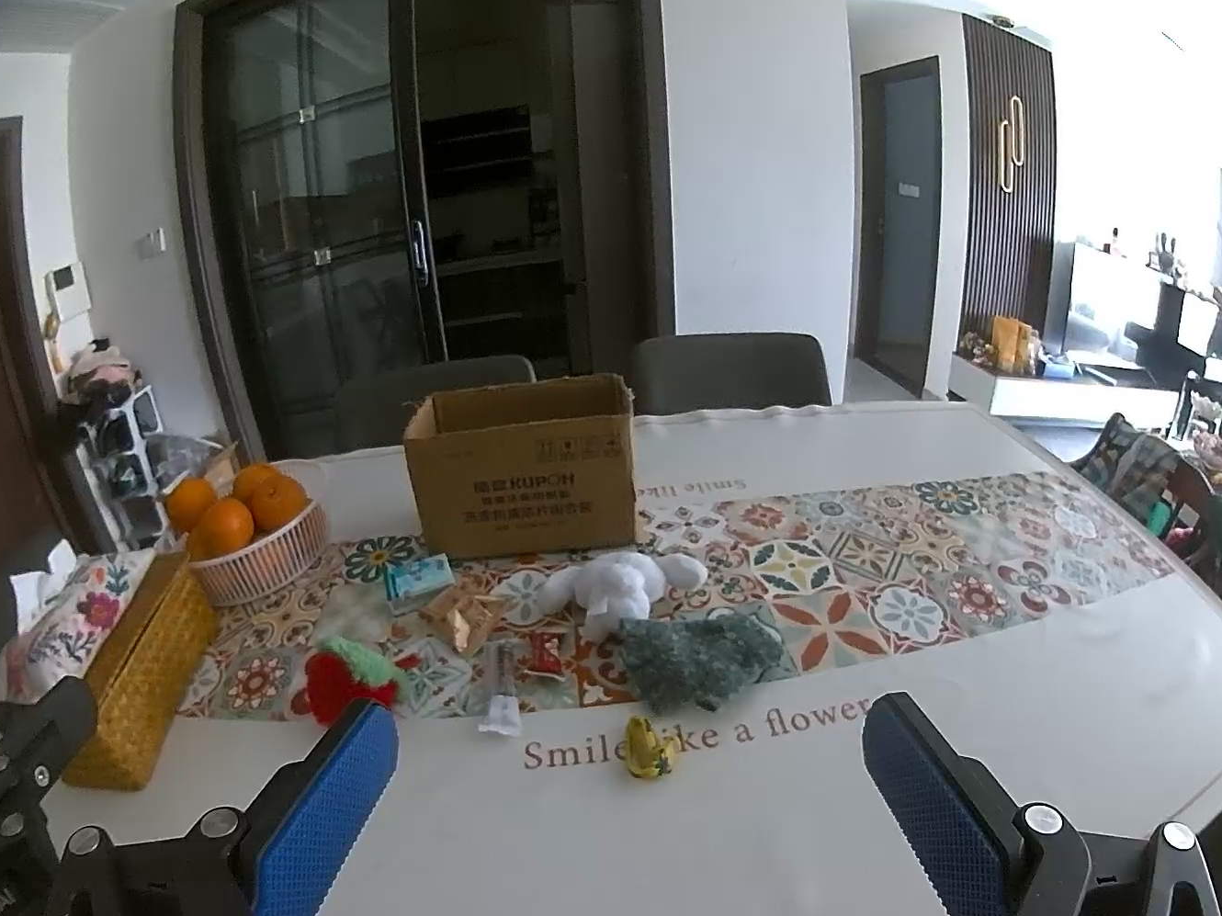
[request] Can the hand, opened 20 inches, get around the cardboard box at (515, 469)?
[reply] yes
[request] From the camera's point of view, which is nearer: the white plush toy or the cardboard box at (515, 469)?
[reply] Depth-wise, of the white plush toy and the cardboard box at (515, 469), the nearer is the white plush toy.
